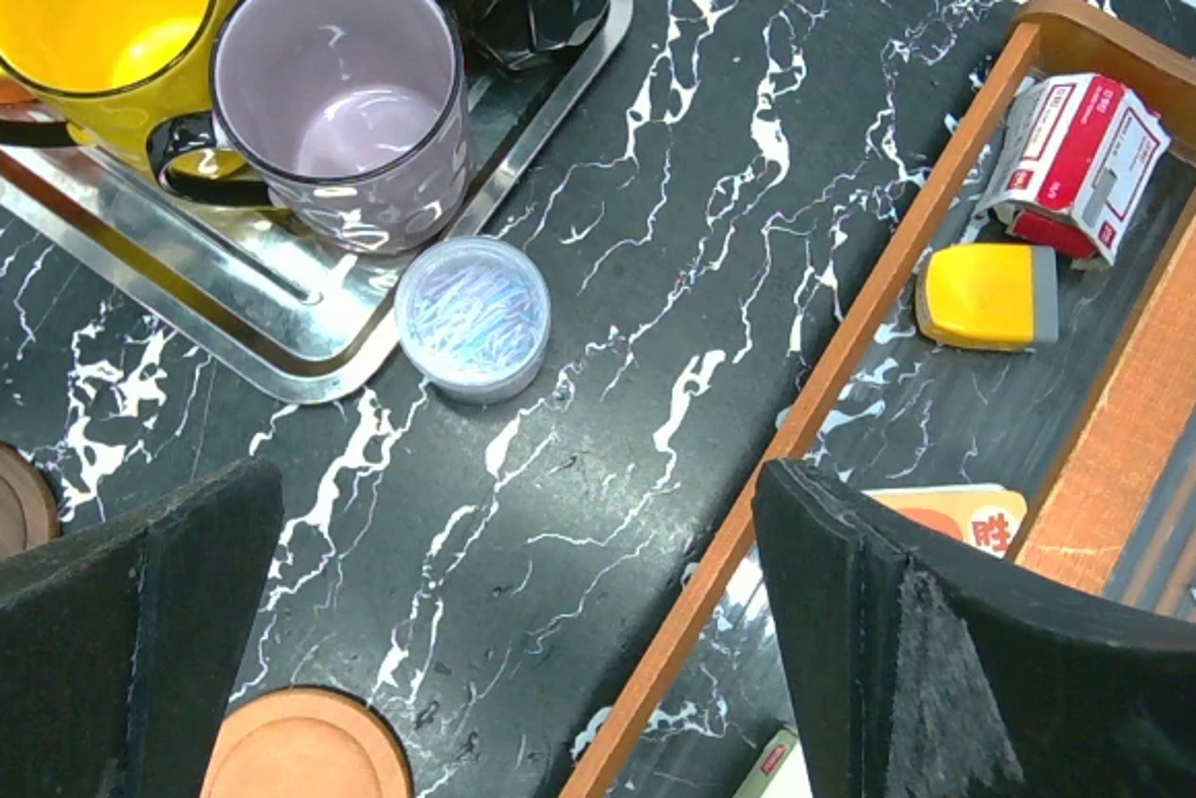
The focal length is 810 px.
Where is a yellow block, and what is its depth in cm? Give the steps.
Pixel: (992, 291)
Endpoints: (985, 244), (985, 349)
Size in the image = 349 - 244 = 105 px
Physical size: about 4.5 cm
Depth = focal length * physical size / size in the image = 810 * 4.5 / 105 = 34.7 cm
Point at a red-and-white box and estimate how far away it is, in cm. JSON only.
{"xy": [1075, 135], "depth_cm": 33.9}
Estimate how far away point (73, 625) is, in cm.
8.2
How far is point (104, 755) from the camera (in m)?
0.09
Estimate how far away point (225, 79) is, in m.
0.29
